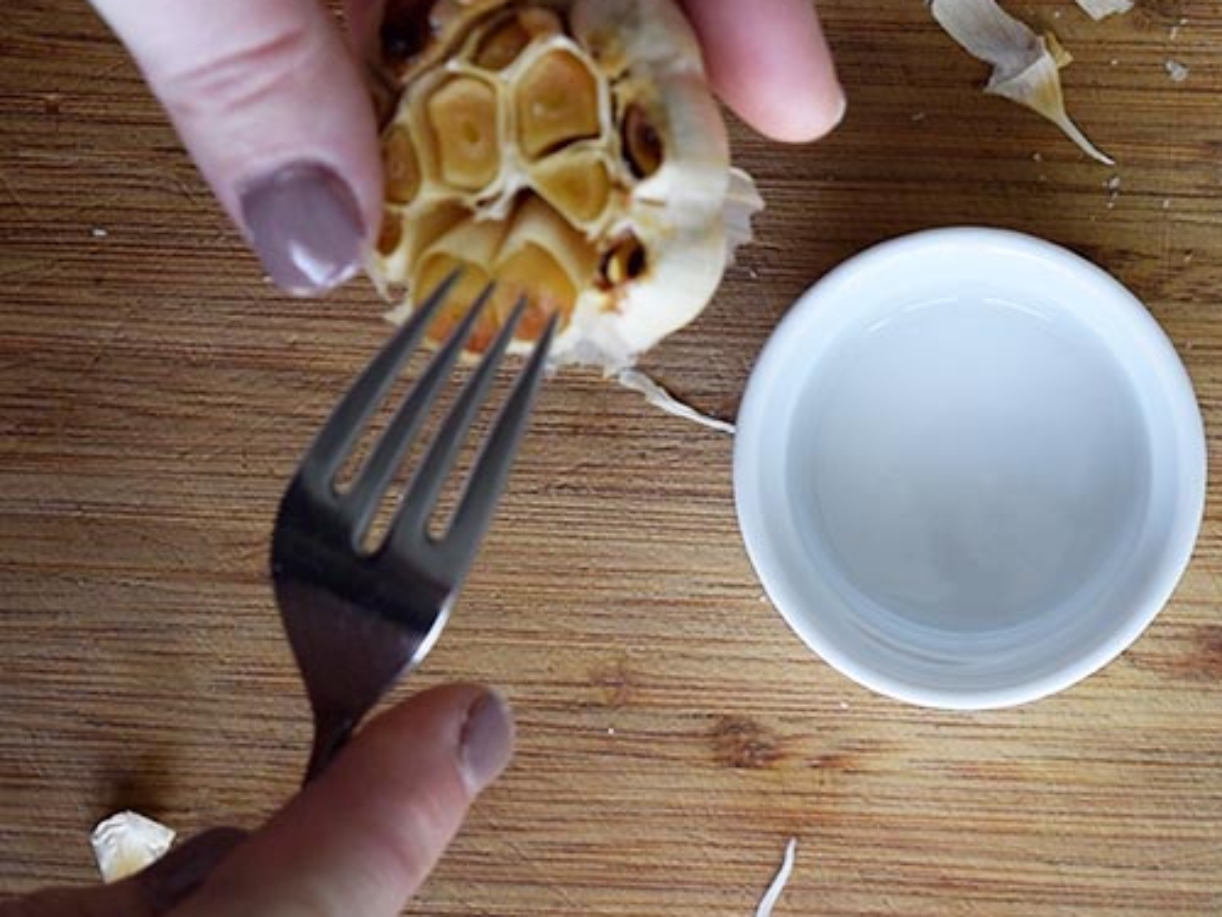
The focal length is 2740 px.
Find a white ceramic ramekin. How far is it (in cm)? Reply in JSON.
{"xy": [971, 468], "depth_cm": 45.5}
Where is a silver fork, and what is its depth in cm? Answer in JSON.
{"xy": [411, 566], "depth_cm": 37.8}
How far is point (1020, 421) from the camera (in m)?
0.46
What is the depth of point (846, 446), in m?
0.46
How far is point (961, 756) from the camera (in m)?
0.47
